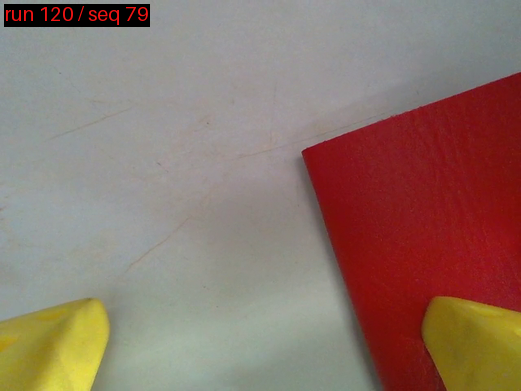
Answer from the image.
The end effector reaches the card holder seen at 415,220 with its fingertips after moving 0.044 m to the right, 0.024 m up and 0.013 m forward.
